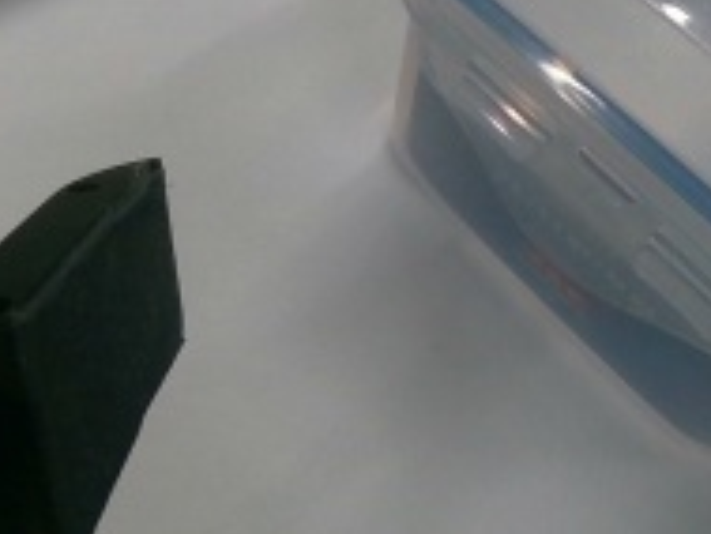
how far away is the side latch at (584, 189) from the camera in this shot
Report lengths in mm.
139 mm.
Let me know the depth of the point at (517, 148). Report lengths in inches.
5.6 in.
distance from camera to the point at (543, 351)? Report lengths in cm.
18.2 cm.
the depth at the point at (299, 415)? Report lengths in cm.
17.0 cm.
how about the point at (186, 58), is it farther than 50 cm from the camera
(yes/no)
No.
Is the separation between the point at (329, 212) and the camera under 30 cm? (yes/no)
Yes.
